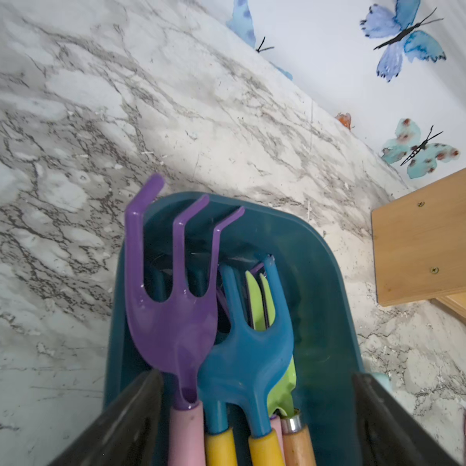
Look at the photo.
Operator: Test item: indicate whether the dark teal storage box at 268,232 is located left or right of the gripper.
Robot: Right.
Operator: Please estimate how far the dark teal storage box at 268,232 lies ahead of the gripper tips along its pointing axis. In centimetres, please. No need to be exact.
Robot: 12 cm.
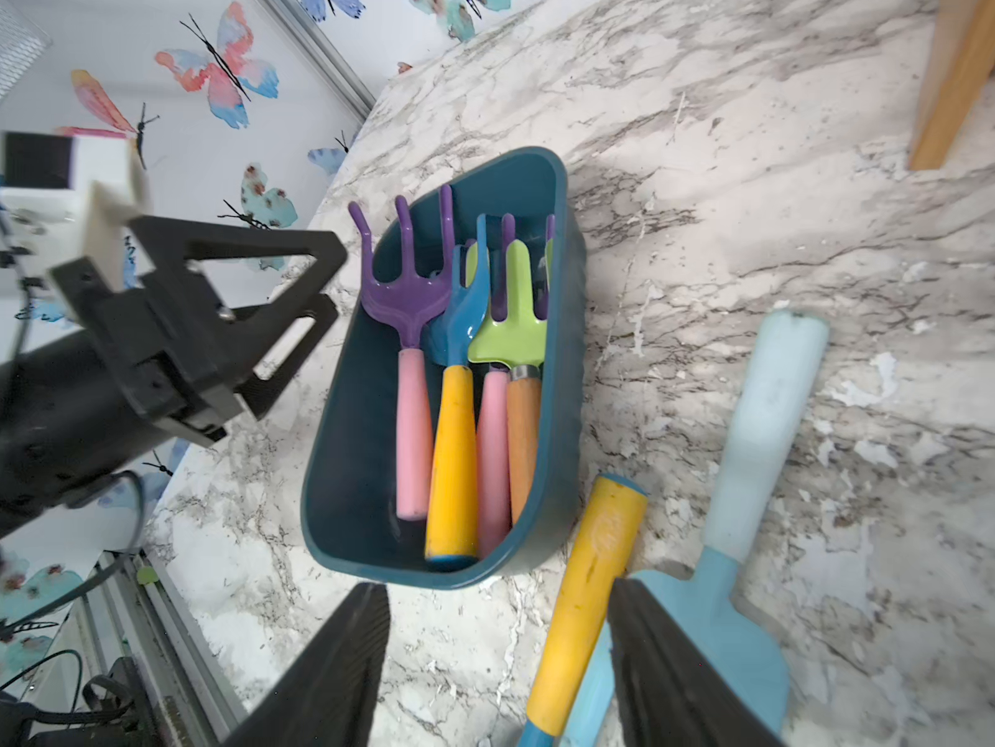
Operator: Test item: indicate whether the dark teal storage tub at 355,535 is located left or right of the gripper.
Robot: Left.
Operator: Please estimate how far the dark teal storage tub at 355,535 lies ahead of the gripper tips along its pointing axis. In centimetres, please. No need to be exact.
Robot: 12 cm.
